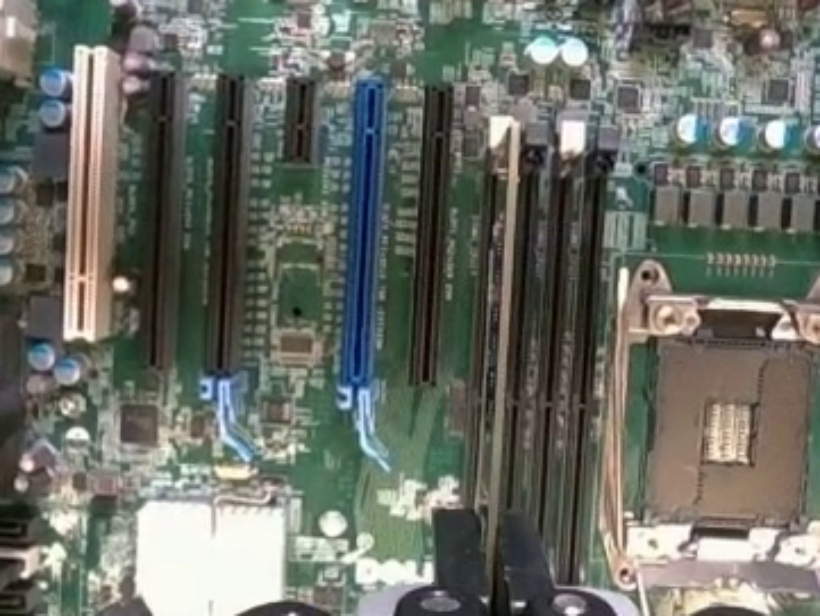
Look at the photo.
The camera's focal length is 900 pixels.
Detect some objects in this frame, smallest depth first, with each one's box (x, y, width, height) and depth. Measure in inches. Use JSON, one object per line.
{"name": "white expansion slot", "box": [64, 45, 56, 296], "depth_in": 10.1}
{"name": "black memory slot", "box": [141, 73, 45, 298], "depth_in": 10.3}
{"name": "black expansion slot", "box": [282, 77, 36, 89], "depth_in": 10.3}
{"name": "black memory slot", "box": [207, 75, 45, 300], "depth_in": 10.3}
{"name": "black memory slot", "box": [409, 84, 45, 302], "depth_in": 10.4}
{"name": "blue expansion slot", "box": [336, 77, 52, 394], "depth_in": 10.5}
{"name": "black memory slot", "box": [466, 152, 38, 344], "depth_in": 10.7}
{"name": "black memory slot", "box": [529, 155, 55, 393], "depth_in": 10.8}
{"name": "black memory slot", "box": [495, 125, 52, 393], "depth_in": 10.9}
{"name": "black memory slot", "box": [545, 130, 73, 454], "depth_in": 10.9}

